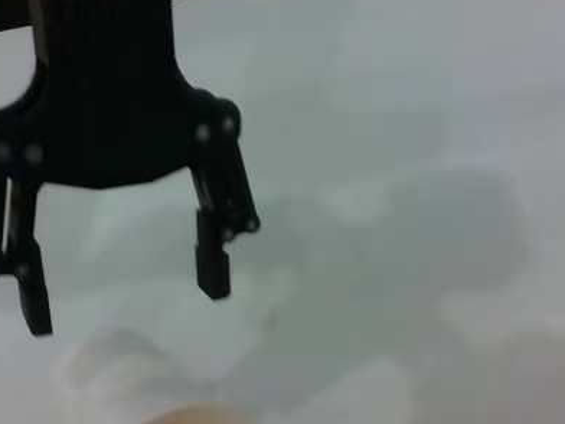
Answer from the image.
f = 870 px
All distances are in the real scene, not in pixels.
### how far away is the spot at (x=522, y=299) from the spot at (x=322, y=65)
Approx. 274 millimeters

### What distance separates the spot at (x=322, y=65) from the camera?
Approx. 655 millimeters

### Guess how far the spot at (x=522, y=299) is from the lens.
Approx. 447 millimeters

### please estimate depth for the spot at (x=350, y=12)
Approx. 722 millimeters

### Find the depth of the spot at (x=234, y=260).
Approx. 487 millimeters

